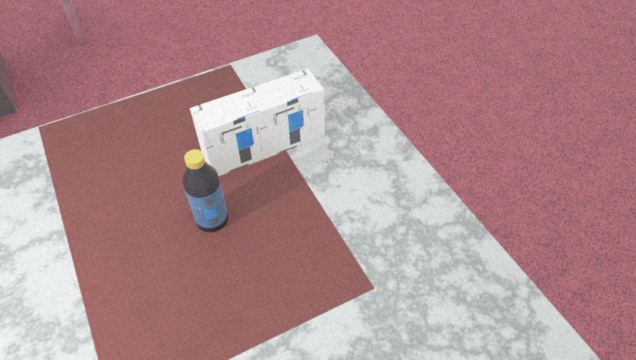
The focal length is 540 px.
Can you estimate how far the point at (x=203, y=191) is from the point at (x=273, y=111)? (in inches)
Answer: 8.3 inches.
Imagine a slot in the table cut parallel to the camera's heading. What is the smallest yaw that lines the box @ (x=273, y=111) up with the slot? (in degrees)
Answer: 64°.
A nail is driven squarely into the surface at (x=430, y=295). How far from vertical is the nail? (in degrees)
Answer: 0°.
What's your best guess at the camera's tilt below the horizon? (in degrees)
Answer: 51°.
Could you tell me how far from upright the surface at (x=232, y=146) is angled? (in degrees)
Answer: 0°.
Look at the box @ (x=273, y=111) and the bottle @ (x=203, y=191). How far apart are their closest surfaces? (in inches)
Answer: 2.7 inches.
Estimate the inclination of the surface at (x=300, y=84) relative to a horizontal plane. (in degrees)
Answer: 0°.
